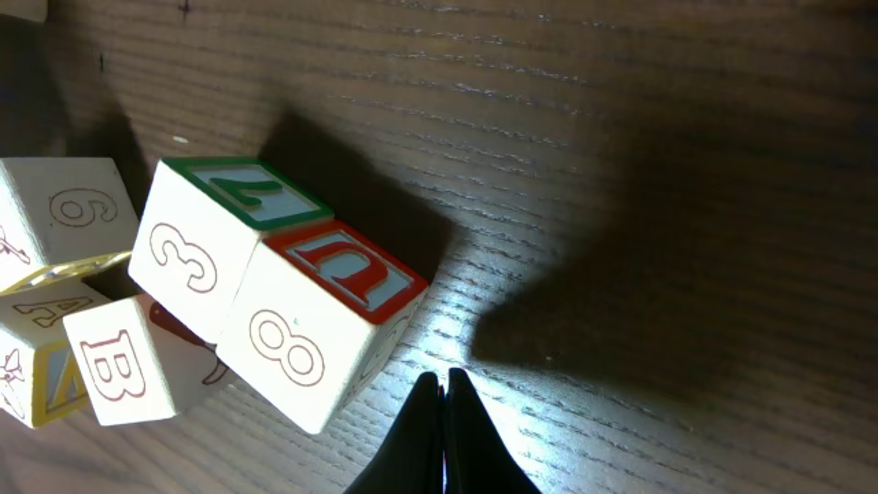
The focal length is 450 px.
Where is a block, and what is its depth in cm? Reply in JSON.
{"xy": [331, 295], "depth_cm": 8.2}
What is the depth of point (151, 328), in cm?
10.5
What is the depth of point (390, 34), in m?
0.100
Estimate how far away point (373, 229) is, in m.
0.110
